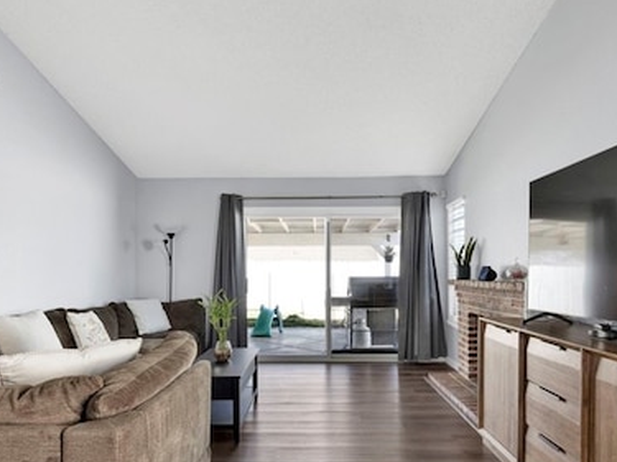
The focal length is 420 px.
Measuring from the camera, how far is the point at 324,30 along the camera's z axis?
10.8ft

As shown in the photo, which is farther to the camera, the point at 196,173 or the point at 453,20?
the point at 196,173

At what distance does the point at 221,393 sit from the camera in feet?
8.95

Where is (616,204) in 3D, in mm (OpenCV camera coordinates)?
(1410, -110, 1903)

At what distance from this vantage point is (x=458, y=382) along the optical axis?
13.6ft

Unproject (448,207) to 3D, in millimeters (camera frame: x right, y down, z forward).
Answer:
(1811, -263, 5416)

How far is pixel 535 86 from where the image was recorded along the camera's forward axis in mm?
3172

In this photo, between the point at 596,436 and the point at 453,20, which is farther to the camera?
the point at 453,20

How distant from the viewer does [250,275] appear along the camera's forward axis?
5.74 m

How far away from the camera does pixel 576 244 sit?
7.14 feet

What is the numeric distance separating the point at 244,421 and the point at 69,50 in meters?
3.25

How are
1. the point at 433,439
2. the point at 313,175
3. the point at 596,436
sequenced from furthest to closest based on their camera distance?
the point at 313,175 → the point at 433,439 → the point at 596,436

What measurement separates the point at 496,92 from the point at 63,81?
12.8 feet

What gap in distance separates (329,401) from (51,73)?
12.3 feet

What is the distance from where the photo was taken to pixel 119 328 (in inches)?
171

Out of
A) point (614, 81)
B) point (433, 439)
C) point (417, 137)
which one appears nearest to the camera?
point (614, 81)

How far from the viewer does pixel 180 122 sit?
14.9 feet

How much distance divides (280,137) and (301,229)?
4.73 ft

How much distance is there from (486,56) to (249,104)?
2.12 metres

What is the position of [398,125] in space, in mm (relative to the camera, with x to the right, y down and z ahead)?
(953, -1064, 4499)

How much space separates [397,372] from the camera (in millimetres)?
4730

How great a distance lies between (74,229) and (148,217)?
4.93 ft

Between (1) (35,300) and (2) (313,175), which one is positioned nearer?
(1) (35,300)
